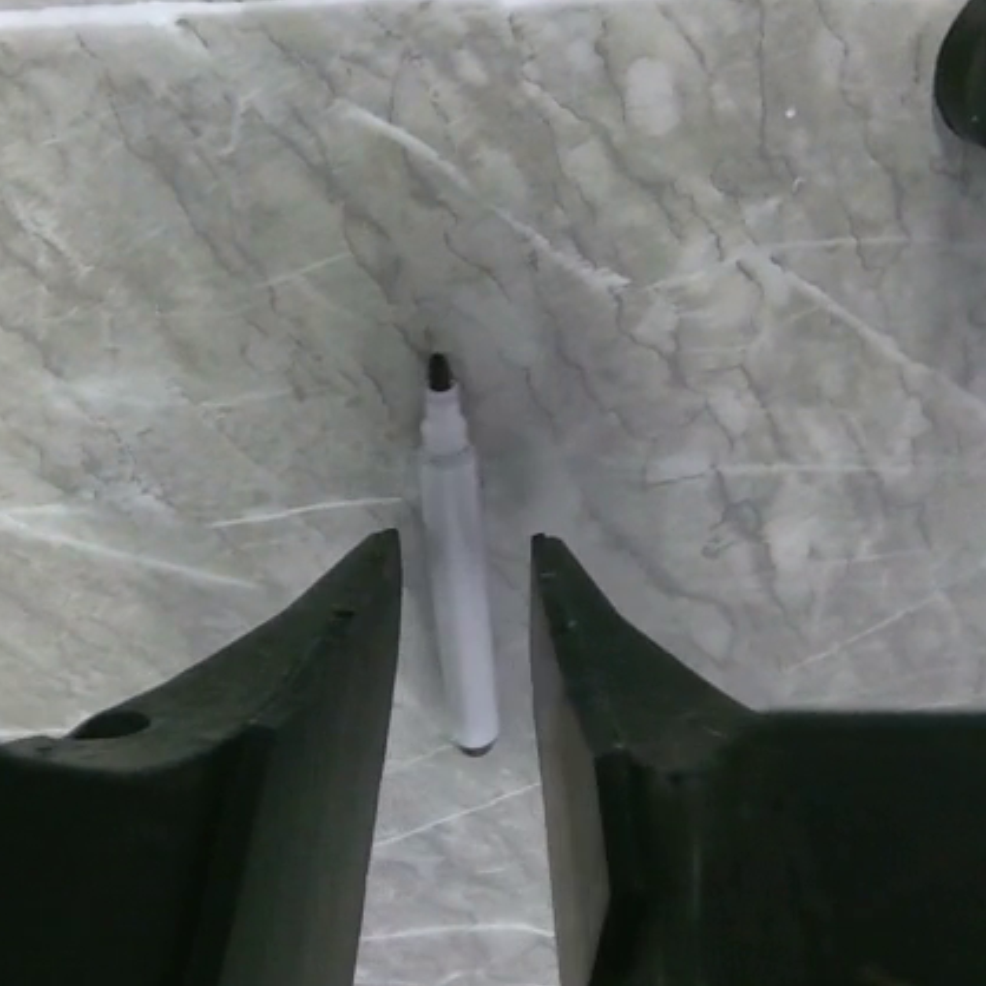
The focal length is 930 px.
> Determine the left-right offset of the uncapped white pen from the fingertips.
2 mm to the left
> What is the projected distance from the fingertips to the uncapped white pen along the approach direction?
6 mm
